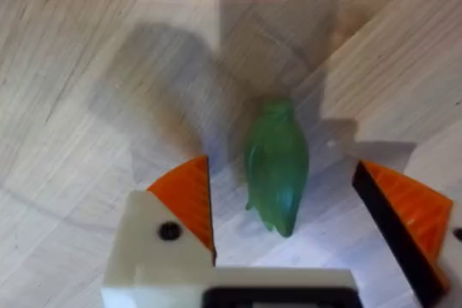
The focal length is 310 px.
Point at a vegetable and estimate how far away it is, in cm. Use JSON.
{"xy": [276, 167], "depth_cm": 18.0}
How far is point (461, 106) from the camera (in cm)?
18.7
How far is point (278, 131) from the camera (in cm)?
17.7
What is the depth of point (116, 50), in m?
0.162
